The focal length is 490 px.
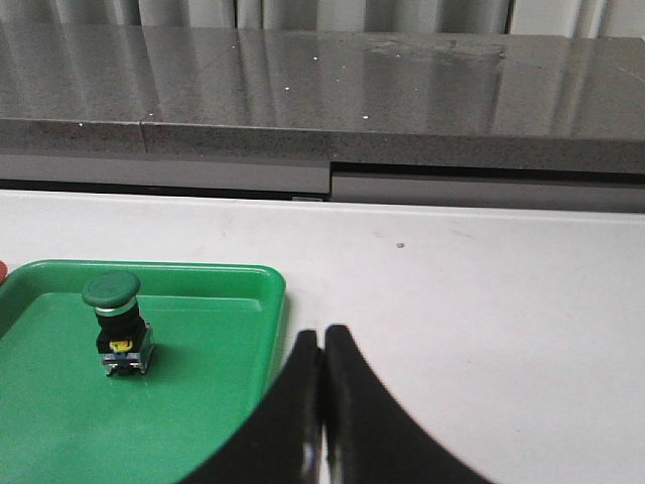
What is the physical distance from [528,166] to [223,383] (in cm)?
41.3

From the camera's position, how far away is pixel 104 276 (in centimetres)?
36.3

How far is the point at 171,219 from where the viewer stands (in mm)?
582

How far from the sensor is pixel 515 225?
578 millimetres

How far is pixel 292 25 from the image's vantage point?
1134mm

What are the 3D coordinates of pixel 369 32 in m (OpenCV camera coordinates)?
(0.104, -0.409, 1.033)

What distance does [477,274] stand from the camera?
0.498 m

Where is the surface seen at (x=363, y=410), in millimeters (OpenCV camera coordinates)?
(7, 28, 78)

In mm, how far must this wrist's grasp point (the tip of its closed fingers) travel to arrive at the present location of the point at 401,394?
278

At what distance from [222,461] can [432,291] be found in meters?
0.428

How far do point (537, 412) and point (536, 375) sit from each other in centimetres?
3.6

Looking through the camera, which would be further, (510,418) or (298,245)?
(298,245)

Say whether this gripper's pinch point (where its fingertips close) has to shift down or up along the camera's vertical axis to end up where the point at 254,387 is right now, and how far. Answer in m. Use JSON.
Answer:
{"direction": "down", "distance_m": 0.077}

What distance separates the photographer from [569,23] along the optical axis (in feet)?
3.484

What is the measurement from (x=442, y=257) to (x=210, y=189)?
0.994 ft

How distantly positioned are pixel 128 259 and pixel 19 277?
0.097m

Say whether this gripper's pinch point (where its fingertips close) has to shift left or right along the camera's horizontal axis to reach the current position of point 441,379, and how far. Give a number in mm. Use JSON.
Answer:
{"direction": "right", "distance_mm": 92}

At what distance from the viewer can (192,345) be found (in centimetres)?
41.3

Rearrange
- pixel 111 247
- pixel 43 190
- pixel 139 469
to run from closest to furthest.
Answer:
pixel 139 469
pixel 111 247
pixel 43 190

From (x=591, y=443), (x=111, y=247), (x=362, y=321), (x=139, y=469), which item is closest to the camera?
(x=139, y=469)

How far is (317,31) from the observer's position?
40.76 inches

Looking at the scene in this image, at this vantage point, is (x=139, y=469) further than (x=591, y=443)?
No

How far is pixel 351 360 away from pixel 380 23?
1.154m

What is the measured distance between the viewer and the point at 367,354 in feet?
1.334

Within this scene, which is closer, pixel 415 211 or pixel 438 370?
pixel 438 370

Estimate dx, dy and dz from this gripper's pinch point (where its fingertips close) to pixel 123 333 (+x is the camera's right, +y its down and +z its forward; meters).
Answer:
(-0.145, 0.043, 0.247)

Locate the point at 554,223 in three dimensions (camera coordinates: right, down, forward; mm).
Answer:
(275, -8, 584)
